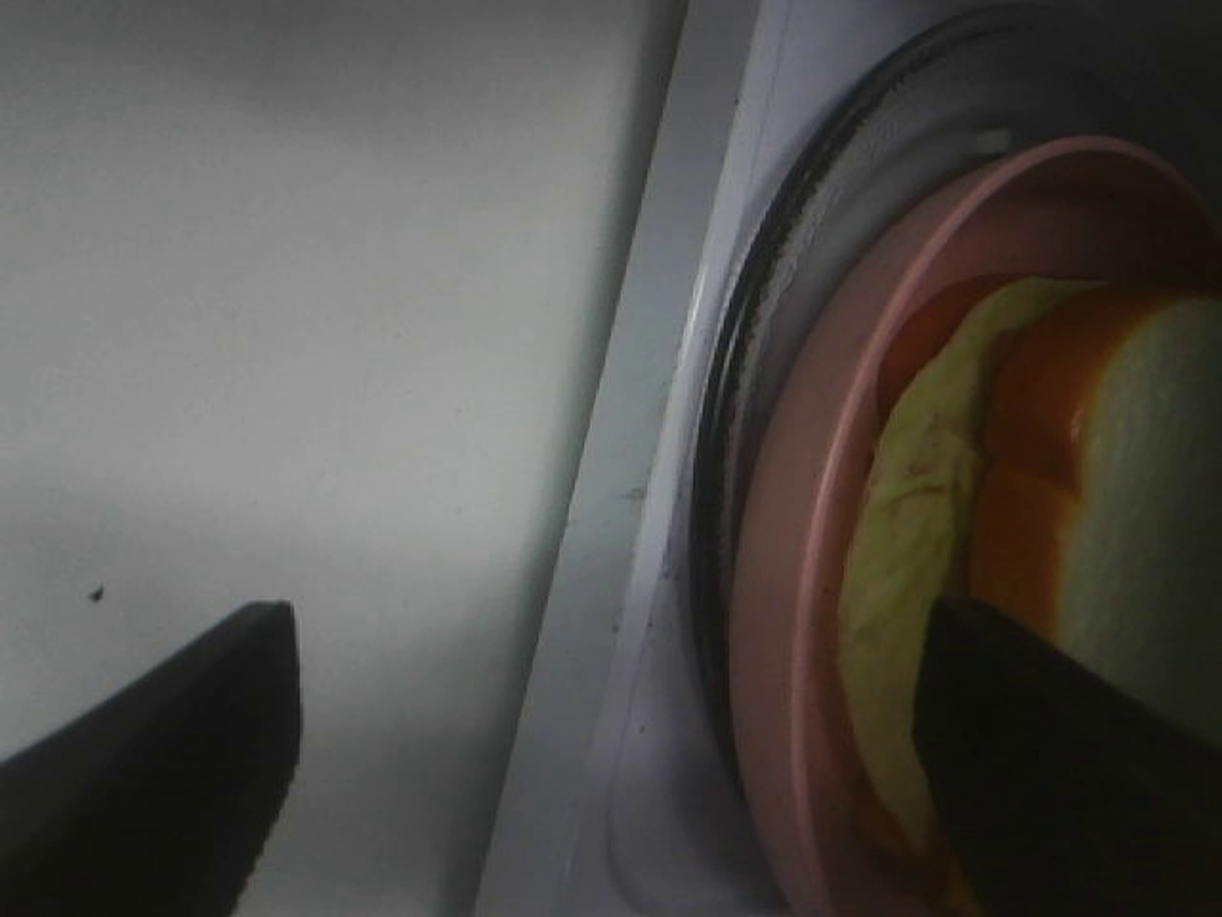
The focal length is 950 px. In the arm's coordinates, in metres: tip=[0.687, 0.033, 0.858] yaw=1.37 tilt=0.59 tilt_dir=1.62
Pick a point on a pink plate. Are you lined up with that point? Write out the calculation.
Pink plate: pixel (802, 575)
Where the gripper would land: (323, 464)
Offset right in the picture: about 0.058 m
Offset up in the picture: about -0.009 m
Picture right, in the arm's axes = (cos(yaw), sin(yaw)) = (cos(1.37), sin(1.37)) = (0.199, 0.980)
Picture up, in the arm's axes = (-sin(yaw), cos(yaw)) = (-0.980, 0.199)
Move = offset right * picture right + offset up * picture up = 0.058 * (0.199, 0.980) + (-0.009) * (-0.980, 0.199) = (0.020, 0.055) m
Goal = tip + move = (0.687, 0.033) + (0.020, 0.055) = (0.707, 0.088) m
Distance to move = sqrt(0.020^2 + 0.055^2) = 0.059 m
Lined up (within 0.02 m)? 0.059 >= 0.02, so no
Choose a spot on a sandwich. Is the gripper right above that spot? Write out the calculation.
Sandwich: pixel (1098, 461)
Where the gripper would land: (323, 464)
Offset right in the picture: about 0.126 m
Offset up in the picture: about 0.007 m
Picture right, in the arm's axes = (cos(yaw), sin(yaw)) = (cos(1.37), sin(1.37)) = (0.199, 0.980)
Picture up, in the arm's axes = (-sin(yaw), cos(yaw)) = (-0.980, 0.199)
Move = offset right * picture right + offset up * picture up = 0.126 * (0.199, 0.980) + 0.007 * (-0.980, 0.199) = (0.018, 0.125) m
Goal = tip + move = (0.687, 0.033) + (0.018, 0.125) = (0.705, 0.158) m
Distance to move = sqrt(0.018^2 + 0.125^2) = 0.126 m
Lined up (within 0.02 m)? 0.126 >= 0.02, so no
